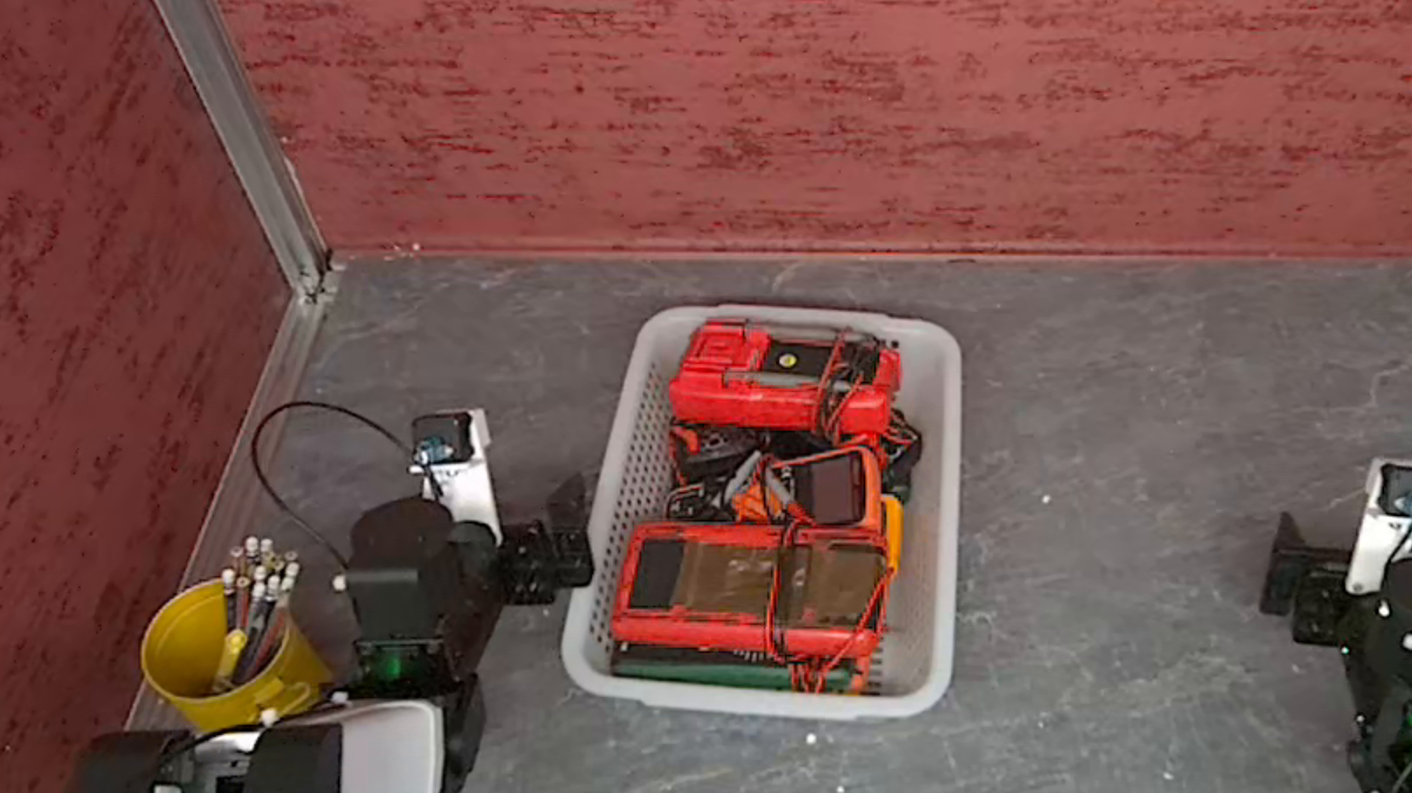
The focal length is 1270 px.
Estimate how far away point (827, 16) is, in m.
1.055
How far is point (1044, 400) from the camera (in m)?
1.132
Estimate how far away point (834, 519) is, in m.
0.911
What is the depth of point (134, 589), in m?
0.993
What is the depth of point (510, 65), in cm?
109.4
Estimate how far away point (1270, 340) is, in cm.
116.7
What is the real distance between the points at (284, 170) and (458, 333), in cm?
22.2
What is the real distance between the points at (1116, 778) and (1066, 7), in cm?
60.8
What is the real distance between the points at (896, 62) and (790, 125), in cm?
11.6
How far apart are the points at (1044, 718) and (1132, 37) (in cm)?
57.0
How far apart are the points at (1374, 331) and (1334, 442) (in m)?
0.145
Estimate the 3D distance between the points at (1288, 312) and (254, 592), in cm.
90.4
